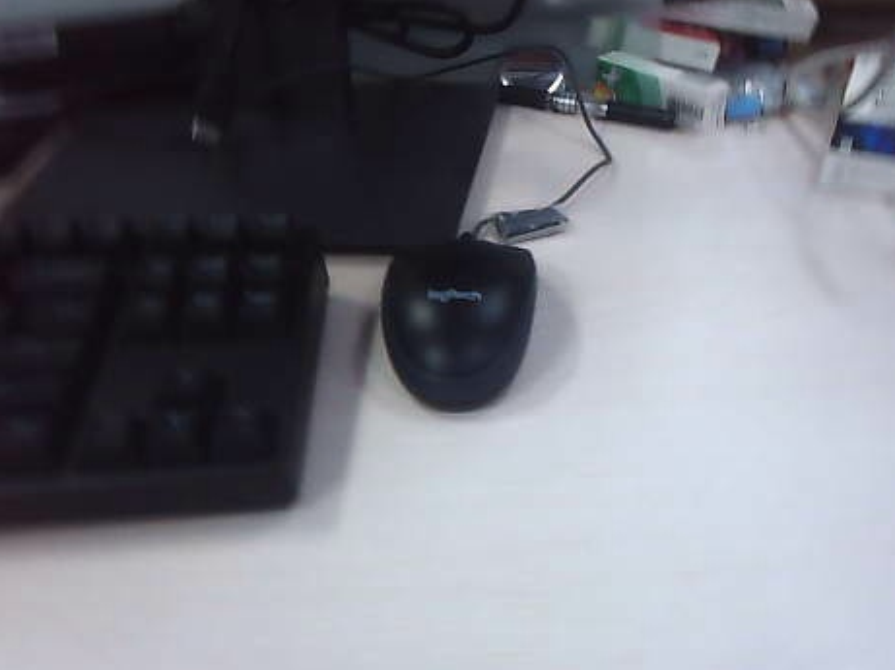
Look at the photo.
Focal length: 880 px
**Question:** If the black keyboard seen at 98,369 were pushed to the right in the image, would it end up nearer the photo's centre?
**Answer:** yes

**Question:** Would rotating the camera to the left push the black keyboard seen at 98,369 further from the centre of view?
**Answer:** no

